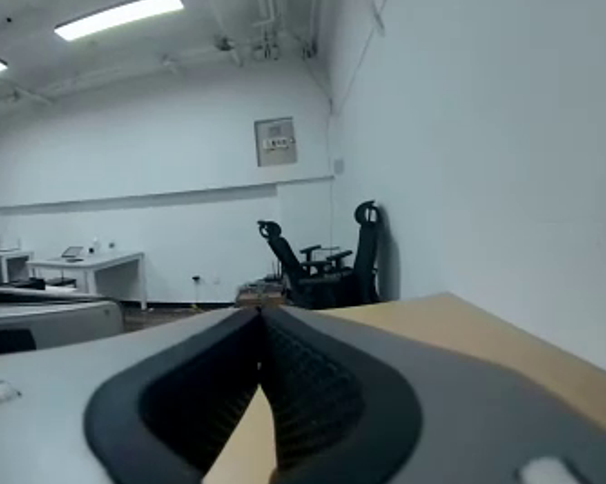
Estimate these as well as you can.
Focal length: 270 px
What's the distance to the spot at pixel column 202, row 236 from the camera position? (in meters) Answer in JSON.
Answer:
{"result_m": 2.93}
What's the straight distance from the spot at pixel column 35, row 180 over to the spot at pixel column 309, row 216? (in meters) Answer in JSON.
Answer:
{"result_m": 3.69}
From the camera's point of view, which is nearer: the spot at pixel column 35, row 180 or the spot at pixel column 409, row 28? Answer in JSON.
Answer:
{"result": "spot at pixel column 409, row 28"}
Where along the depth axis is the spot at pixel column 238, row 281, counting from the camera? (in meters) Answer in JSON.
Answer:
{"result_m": 3.01}
